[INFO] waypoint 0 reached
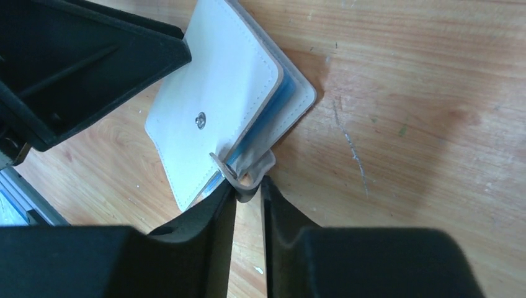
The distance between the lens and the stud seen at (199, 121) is 6 inches.
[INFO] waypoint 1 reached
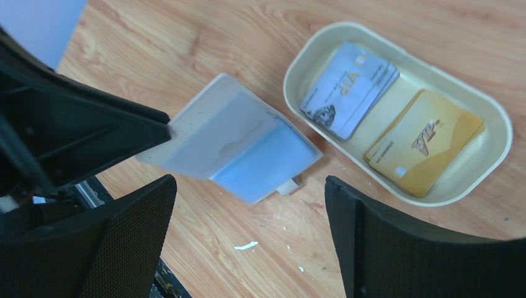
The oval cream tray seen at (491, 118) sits 9 inches from the camera.
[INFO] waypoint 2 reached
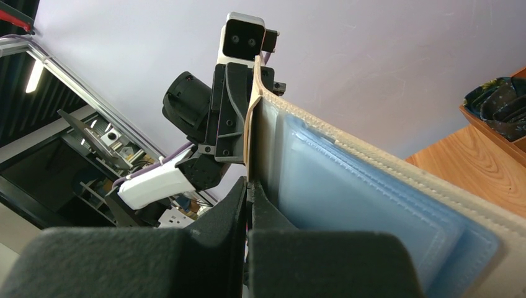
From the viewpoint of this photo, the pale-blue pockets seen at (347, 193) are 4 inches away.
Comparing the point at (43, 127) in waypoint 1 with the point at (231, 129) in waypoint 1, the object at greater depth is the point at (231, 129) in waypoint 1.
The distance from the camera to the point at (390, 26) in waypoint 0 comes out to 4 inches.
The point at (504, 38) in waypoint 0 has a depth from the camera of 3 inches.
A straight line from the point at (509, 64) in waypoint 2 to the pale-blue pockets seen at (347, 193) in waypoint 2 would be 26 inches long.
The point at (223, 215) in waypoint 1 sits 14 inches from the camera.
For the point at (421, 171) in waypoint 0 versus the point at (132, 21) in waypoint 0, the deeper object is the point at (132, 21) in waypoint 0.
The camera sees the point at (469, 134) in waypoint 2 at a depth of 22 inches.
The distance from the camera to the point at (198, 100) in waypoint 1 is 8 inches.
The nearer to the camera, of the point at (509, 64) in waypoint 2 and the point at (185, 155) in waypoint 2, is the point at (185, 155) in waypoint 2.
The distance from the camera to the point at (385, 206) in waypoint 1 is 4 inches.
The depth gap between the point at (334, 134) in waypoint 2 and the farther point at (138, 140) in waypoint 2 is 30 inches.
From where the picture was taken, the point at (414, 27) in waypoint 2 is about 21 inches away.
